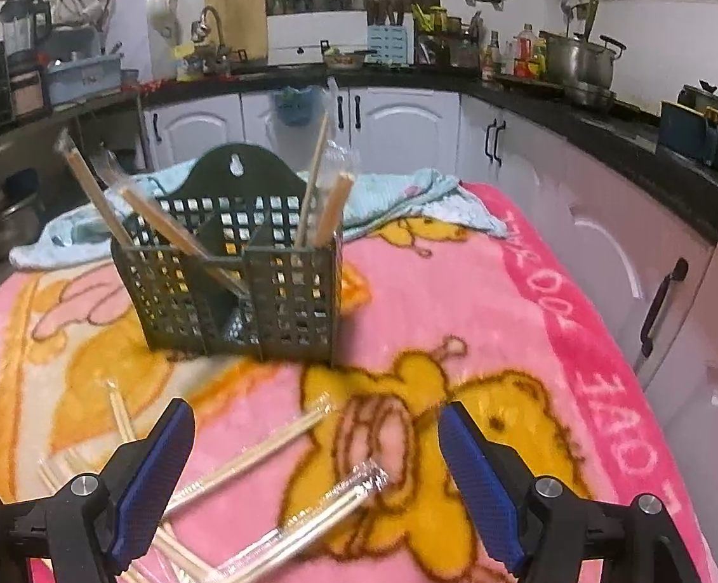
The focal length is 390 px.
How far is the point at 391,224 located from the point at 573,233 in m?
0.323

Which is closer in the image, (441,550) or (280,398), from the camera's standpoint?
(441,550)

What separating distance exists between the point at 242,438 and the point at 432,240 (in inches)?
13.84

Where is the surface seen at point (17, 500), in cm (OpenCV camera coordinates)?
(-24.5, 15.2, 16.9)

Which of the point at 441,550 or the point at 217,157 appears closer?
the point at 441,550

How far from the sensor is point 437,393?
291 millimetres

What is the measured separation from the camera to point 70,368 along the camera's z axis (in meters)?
0.289

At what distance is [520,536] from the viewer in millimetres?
63

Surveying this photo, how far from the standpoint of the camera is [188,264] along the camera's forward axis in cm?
26.4

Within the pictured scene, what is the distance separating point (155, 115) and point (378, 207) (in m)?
1.320

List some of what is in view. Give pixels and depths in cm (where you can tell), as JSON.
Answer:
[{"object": "crumpled light blue cloth", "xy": [403, 202], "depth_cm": 56.8}, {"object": "dark counter", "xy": [638, 126]}, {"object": "dark green slotted utensil holder", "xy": [235, 272], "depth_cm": 27.5}, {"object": "pink cartoon blanket", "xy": [511, 335], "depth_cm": 34.5}]

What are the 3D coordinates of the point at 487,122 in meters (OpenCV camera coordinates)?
(0.393, -0.504, 1.050)

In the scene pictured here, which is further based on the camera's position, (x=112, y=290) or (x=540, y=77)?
(x=540, y=77)

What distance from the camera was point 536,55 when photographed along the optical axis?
4.198 ft

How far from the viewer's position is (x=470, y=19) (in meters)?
1.521

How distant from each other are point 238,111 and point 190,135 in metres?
0.229

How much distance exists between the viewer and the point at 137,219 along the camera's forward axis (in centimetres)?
28.8

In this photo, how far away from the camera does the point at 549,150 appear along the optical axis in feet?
2.182
